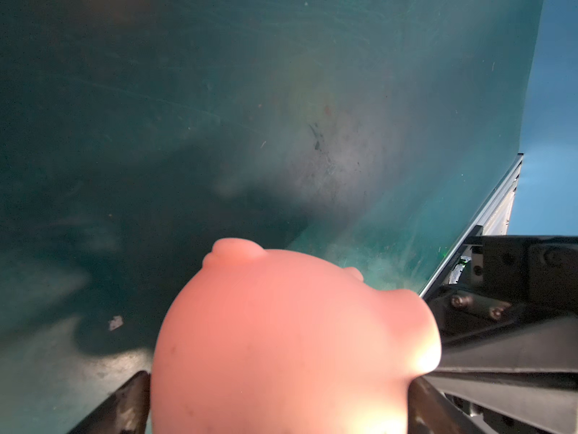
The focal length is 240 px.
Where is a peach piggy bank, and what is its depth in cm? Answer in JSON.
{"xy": [290, 350], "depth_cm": 7.5}
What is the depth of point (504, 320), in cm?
12.3
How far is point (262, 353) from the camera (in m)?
0.075
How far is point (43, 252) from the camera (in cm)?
9.2
